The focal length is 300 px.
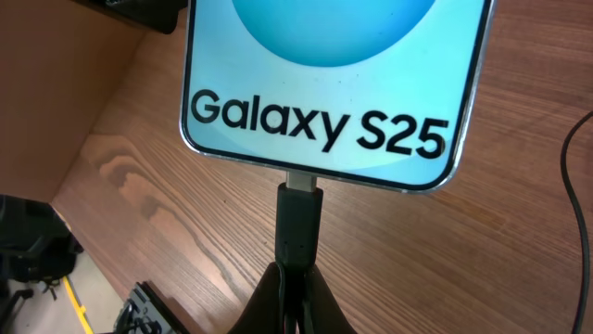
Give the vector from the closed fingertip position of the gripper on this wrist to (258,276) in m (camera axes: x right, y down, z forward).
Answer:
(-0.050, 0.125, 0.340)

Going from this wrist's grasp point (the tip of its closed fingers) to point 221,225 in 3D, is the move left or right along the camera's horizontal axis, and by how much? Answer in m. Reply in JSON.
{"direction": "left", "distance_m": 0.116}

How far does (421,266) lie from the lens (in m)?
0.35

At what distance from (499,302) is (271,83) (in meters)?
0.36

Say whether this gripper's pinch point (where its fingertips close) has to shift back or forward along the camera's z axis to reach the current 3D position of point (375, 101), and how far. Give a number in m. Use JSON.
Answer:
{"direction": "back", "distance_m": 0.022}

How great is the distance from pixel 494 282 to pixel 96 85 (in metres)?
0.84

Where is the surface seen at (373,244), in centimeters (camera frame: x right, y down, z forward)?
(10.1, 9.9, 37.9)

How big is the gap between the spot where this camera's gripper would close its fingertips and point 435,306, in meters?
0.31

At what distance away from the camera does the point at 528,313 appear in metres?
0.30

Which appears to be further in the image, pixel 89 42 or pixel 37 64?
pixel 89 42

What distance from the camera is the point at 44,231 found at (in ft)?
4.83

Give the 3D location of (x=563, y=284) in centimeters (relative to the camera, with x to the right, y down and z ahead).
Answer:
(26.5, 11.6, 29.2)

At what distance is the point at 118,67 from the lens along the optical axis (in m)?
0.72

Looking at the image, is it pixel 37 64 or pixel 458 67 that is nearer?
pixel 458 67

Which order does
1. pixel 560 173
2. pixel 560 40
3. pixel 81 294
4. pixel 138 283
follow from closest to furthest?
1. pixel 560 173
2. pixel 560 40
3. pixel 138 283
4. pixel 81 294

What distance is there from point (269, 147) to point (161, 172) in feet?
1.84

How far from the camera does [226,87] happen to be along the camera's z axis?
3.07 inches

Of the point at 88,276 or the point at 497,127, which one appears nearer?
the point at 497,127

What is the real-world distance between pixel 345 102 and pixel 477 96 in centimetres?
37.6

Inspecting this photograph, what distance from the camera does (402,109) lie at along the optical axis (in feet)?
0.24

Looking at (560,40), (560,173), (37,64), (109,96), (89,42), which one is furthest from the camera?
(109,96)

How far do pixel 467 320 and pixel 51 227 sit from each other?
1.85 m

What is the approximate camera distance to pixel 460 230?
1.122 ft

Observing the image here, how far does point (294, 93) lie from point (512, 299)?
14.06 inches

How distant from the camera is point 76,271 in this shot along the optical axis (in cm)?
177.4

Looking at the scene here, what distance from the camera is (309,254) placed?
0.09 meters

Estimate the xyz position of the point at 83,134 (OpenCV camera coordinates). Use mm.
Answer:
(-509, -78, 724)
